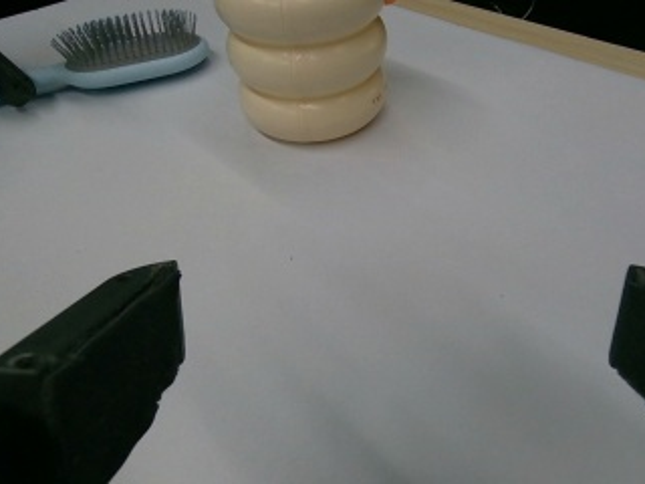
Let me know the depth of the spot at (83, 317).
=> ~0.068 m
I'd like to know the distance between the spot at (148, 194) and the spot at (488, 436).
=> ~0.230 m
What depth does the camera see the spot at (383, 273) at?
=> ~0.216 m
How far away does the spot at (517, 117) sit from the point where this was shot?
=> ~0.293 m
